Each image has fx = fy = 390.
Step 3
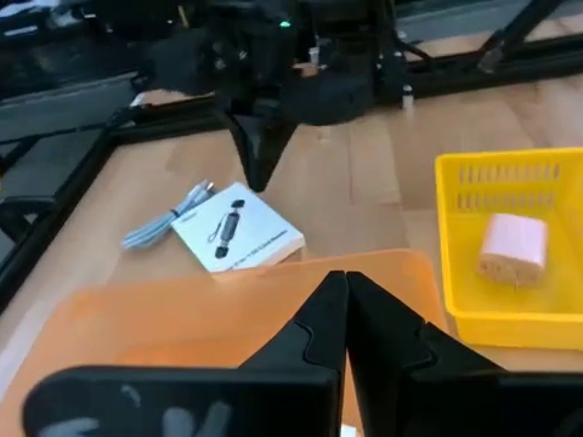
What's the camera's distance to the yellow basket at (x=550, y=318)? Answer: 19.8 cm
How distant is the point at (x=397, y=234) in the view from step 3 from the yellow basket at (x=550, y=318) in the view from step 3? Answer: 15.4 cm
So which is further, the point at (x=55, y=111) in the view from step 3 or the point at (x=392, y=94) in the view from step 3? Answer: the point at (x=55, y=111) in the view from step 3
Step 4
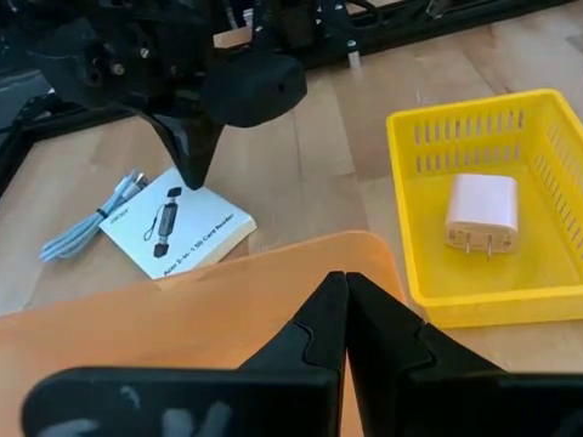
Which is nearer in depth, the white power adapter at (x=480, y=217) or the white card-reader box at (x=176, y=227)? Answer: the white power adapter
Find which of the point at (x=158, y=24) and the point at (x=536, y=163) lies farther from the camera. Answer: the point at (x=536, y=163)
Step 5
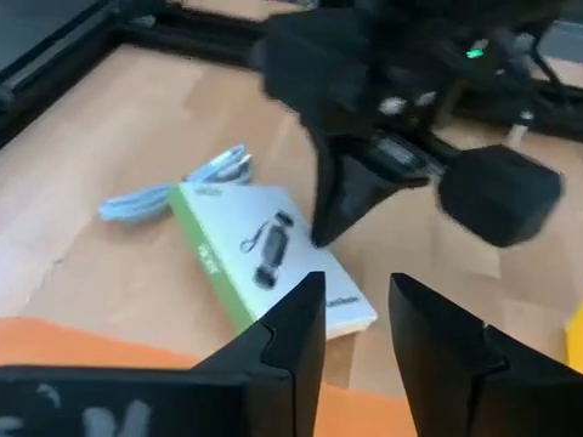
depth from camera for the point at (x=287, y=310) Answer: 8.0 cm
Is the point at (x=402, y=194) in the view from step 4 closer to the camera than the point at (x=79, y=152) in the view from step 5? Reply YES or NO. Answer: YES
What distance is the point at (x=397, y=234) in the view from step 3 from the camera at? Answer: 34.1 cm
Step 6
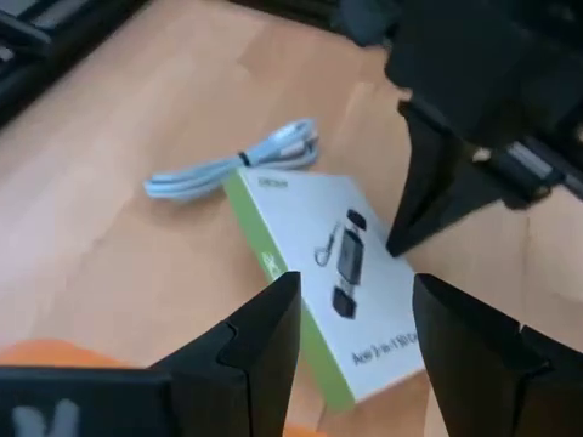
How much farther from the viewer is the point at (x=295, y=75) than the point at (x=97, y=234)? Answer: 9.2 cm
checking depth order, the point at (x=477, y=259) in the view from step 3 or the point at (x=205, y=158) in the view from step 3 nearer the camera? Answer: the point at (x=477, y=259) in the view from step 3
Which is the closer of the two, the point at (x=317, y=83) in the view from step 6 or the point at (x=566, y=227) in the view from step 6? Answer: the point at (x=566, y=227) in the view from step 6
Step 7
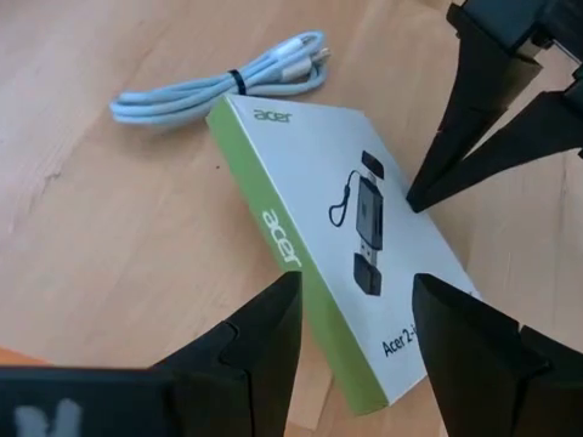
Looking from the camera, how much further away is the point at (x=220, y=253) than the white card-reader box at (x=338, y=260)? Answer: 2.7 cm
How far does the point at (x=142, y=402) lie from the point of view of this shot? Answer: 3.7 cm
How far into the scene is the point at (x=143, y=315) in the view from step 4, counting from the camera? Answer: 22.9 cm
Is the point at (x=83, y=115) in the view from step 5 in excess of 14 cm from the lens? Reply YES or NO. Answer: YES
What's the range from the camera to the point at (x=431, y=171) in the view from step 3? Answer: 39.0 cm
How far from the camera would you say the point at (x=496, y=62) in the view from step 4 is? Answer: 38.2 cm
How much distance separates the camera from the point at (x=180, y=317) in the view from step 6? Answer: 19.7 cm
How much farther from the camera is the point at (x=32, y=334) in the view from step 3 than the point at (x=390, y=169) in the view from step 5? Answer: 15.1 cm
